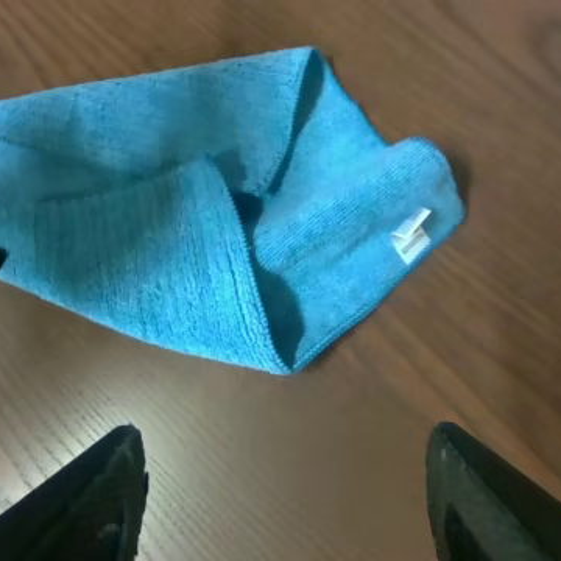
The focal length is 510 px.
In gripper-forward terms, how far away is the cloth at [192, 195] from the tips, in m?
Answer:
0.227
Quick one: is the cloth at [192, 195] leftward of the tool tip? Reply YES or NO.
Answer:
YES
